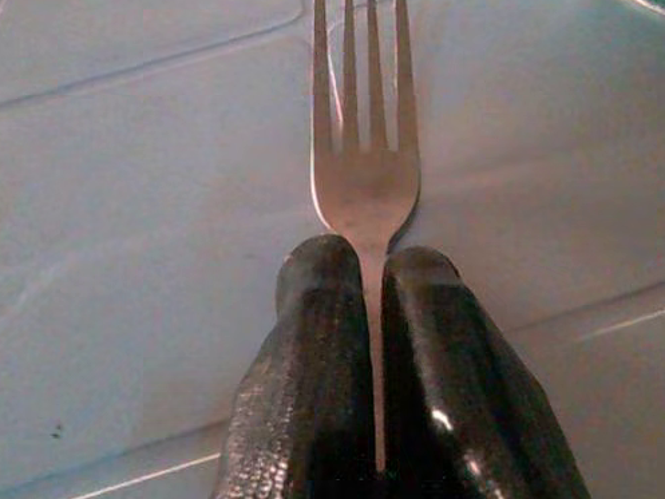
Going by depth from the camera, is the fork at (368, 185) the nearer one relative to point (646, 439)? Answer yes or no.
No
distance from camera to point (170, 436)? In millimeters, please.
88 millimeters
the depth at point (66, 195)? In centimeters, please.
12.1 centimeters
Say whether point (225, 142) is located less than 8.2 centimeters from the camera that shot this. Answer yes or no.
No
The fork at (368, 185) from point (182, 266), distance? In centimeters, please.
4.3 centimeters
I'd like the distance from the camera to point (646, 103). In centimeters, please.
11.9 centimeters
